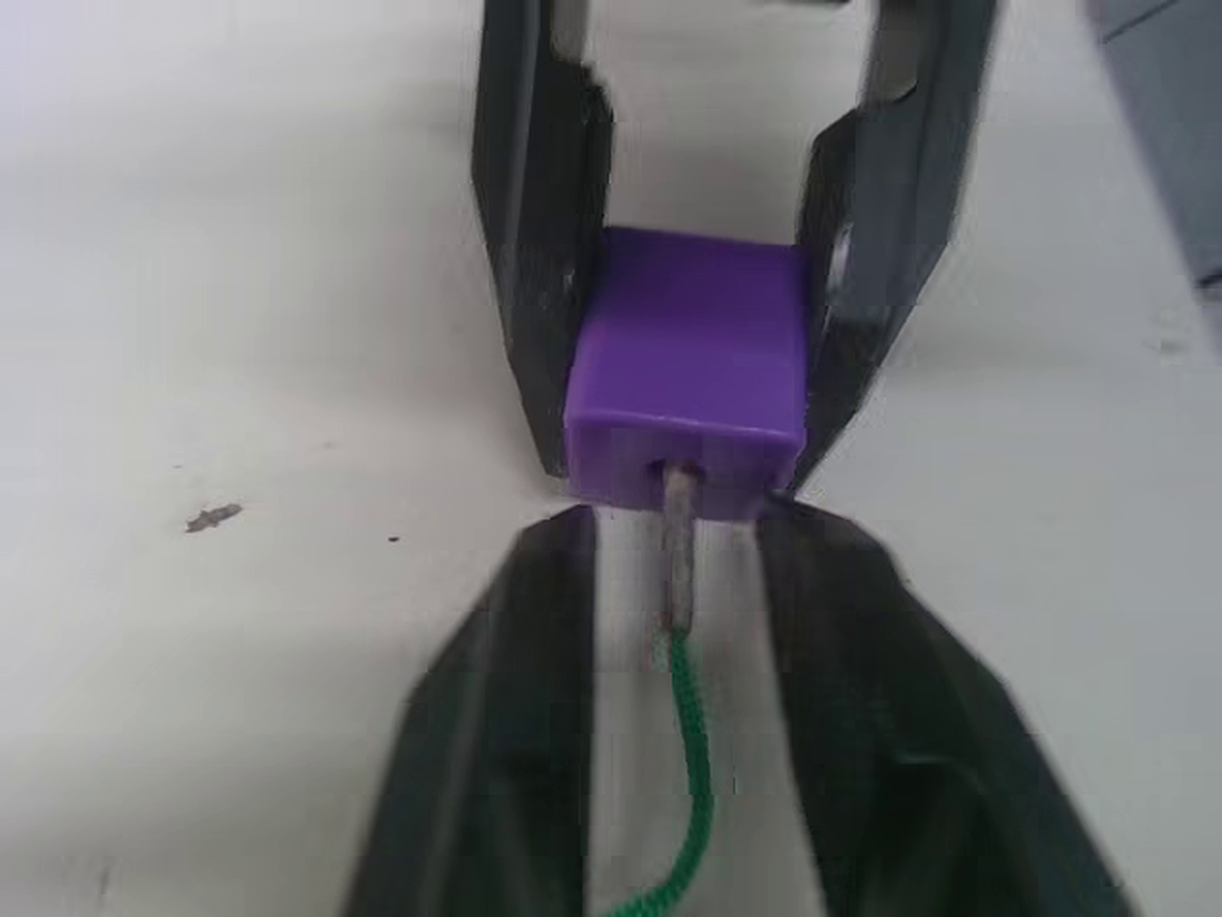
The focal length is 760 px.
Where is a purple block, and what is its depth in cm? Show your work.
Position in the image: (690, 363)
Endpoints: (574, 362), (802, 388)
Size in the image = sqrt((802 - 574)**2 + (388 - 362)**2) = 229 px
Real size ~ 2.7 cm
Distance = focal length * real size / size in the image = 760 * 2.7 / 229 = 9.0 cm
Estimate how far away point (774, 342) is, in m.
0.09
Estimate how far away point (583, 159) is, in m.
0.09
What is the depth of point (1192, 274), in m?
0.14
